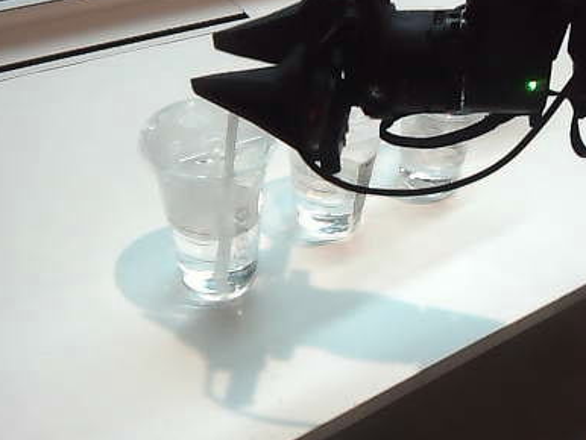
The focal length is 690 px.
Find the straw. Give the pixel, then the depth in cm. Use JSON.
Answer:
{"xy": [225, 198], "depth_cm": 50.3}

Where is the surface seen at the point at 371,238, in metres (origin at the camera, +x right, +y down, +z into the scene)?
(0.074, 0.018, 0.649)

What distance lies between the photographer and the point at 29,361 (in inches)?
21.25

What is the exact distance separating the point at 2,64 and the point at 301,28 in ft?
1.747

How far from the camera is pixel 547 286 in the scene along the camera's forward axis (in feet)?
2.008

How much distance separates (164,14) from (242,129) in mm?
487

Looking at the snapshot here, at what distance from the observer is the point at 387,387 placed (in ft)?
1.736

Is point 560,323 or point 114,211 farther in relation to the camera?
point 560,323

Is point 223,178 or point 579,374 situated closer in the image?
point 223,178

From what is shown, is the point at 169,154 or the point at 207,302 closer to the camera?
the point at 169,154

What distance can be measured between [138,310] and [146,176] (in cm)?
17.2

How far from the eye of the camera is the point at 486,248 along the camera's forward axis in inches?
25.43

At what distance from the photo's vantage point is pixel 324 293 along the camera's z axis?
0.598 metres

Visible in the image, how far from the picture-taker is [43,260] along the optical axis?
617mm

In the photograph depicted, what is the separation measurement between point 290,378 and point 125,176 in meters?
0.288

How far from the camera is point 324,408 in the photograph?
514mm

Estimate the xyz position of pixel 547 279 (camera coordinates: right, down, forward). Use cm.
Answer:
(23.4, 5.5, 61.8)

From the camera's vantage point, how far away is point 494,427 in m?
1.342
